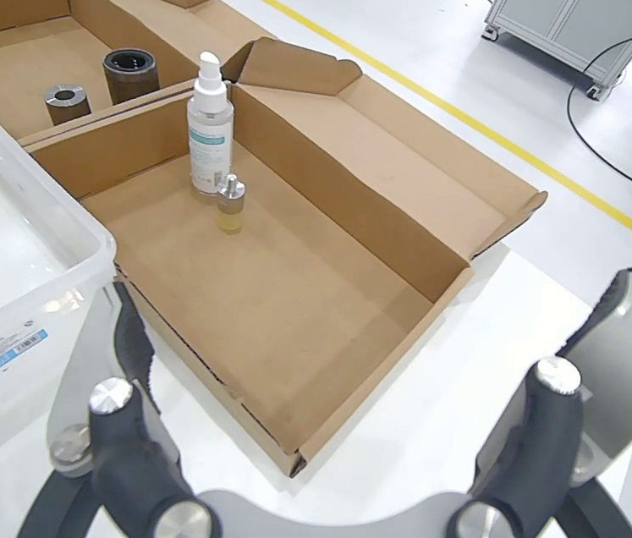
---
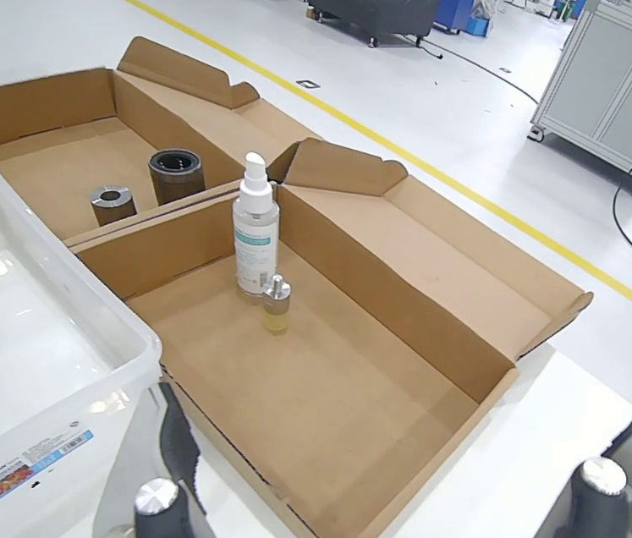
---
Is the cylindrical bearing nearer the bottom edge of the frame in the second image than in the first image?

yes

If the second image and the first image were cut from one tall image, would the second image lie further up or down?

up

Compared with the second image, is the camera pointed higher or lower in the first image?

lower

